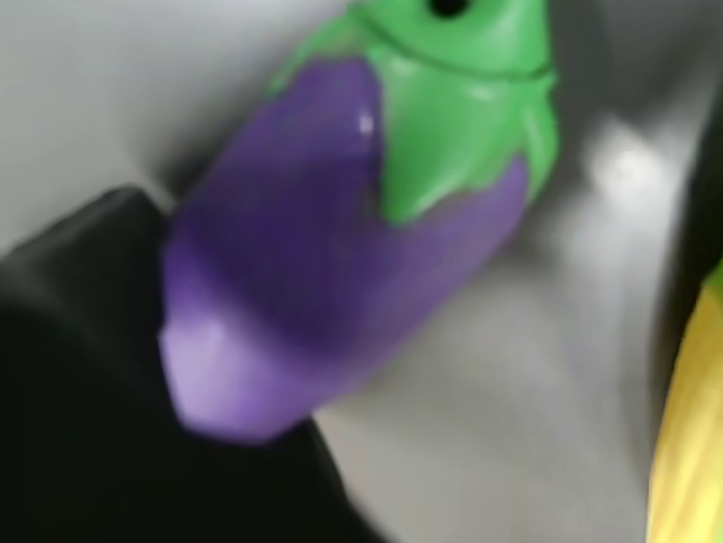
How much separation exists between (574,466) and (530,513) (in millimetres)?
15

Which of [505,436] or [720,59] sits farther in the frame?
[505,436]

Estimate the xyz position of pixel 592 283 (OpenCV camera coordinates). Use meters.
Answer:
(0.034, 0.001, 0.103)

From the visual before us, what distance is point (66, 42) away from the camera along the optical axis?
0.314ft

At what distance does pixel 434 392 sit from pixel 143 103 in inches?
2.58

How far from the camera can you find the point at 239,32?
92 millimetres

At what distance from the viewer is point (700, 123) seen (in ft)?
0.285

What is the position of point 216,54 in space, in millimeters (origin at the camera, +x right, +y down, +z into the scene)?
(-19, -30, 94)

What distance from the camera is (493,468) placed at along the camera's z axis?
0.412ft

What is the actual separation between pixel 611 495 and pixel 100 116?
11.1 centimetres

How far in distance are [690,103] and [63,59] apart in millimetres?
89

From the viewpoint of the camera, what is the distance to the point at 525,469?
0.124 meters

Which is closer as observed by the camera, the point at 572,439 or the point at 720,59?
the point at 720,59

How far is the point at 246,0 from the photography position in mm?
89

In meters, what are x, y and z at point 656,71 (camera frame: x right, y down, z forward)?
(0.039, -0.026, 0.084)

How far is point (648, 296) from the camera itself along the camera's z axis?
0.337 ft

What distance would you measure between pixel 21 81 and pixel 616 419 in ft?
0.367

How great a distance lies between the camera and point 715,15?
78 millimetres

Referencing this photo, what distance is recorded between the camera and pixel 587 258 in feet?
0.330
